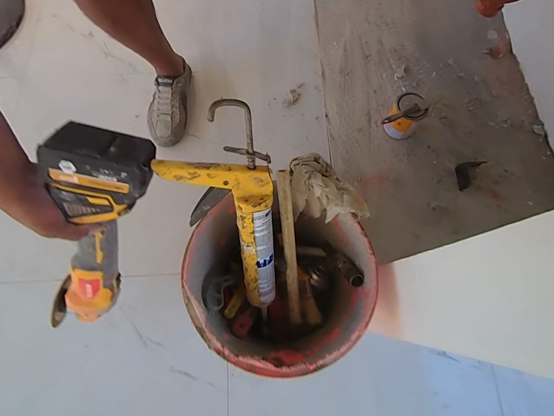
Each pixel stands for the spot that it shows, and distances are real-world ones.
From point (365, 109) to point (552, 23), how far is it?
548mm

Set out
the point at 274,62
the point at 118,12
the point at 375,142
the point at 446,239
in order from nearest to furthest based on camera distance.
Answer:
1. the point at 118,12
2. the point at 446,239
3. the point at 375,142
4. the point at 274,62

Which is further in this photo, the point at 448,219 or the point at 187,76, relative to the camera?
the point at 187,76

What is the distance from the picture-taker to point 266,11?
3.384 feet

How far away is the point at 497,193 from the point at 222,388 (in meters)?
0.841

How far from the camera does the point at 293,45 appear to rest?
96.8 centimetres

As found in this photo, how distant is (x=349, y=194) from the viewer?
0.476 meters

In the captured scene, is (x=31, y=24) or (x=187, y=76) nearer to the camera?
(x=187, y=76)

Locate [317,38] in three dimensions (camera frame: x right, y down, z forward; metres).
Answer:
(0.129, -0.539, 0.959)

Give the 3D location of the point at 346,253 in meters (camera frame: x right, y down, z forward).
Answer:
(0.126, 0.082, 0.543)

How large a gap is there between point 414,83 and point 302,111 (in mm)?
353

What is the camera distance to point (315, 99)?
89.3 cm

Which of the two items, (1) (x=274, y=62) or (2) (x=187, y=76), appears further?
(1) (x=274, y=62)

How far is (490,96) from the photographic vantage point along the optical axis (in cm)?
87.6

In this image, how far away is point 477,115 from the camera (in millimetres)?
871

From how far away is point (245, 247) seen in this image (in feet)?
1.488

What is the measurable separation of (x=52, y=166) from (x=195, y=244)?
0.202m

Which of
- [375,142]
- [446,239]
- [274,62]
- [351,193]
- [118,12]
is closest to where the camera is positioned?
[351,193]

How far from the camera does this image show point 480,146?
2.756 ft

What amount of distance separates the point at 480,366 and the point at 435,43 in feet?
3.056

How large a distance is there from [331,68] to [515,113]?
0.550 m

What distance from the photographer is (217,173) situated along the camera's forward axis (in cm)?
38.2

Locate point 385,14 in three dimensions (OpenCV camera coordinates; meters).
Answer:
(0.354, -0.633, 0.984)
